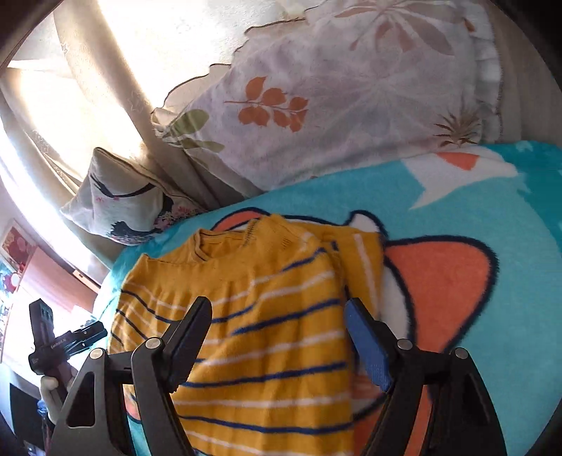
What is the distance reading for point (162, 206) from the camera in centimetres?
40.3

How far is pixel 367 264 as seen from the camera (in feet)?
0.53

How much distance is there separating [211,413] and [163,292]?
187 mm

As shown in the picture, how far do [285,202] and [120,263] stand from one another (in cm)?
59.8

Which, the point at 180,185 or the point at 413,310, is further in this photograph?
the point at 180,185

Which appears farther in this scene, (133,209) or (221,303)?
(133,209)

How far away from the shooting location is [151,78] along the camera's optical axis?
21.5cm

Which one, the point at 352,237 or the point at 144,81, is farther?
the point at 144,81

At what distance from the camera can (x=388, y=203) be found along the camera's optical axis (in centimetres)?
21.1

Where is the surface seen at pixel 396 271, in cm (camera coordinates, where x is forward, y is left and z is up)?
(16.7, -10.4, -2.6)

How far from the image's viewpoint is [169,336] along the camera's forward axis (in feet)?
0.25

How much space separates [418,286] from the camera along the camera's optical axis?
0.15 metres

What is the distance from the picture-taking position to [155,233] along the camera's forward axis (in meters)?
0.46

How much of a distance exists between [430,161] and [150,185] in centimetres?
45.3

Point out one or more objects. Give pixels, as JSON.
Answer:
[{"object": "blanket", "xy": [492, 218]}]

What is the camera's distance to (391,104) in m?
0.17

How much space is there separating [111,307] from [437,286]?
65.5 cm

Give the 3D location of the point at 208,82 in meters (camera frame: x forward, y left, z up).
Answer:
(0.213, 0.090, 0.208)
